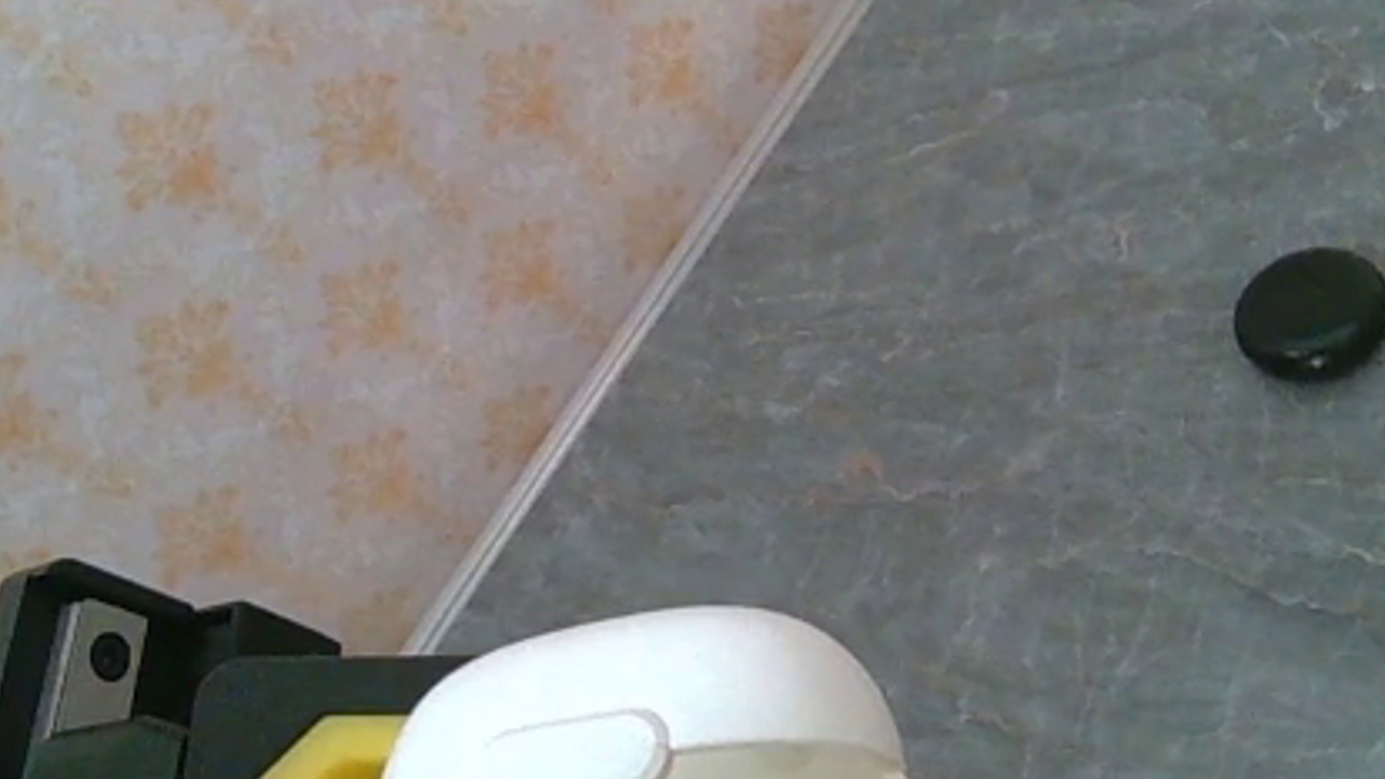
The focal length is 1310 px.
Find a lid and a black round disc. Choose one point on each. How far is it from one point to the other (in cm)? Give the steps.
Lid: pixel (727, 723), depth ~ 9.8 cm
Black round disc: pixel (1316, 309), depth ~ 43.7 cm
Gap across the image ~ 22.7 cm
Depth gap = 43.7 - 9.8 = 33.9 cm
Distance = sqrt(gap across the image**2 + depth gap**2) = sqrt(22.7**2 + 33.9**2) = 40.8 cm
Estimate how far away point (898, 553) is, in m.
0.52
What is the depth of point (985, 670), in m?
0.47
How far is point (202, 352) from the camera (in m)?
0.64
